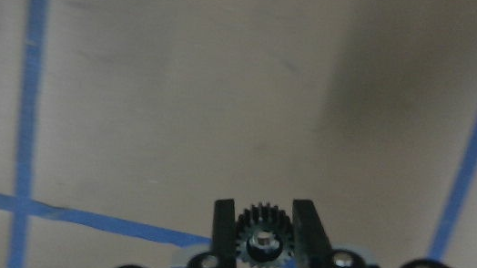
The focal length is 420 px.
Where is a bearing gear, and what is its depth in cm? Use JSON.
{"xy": [265, 246], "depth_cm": 14.5}
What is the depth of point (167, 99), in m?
0.225
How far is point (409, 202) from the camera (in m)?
0.238
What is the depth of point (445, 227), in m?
0.242
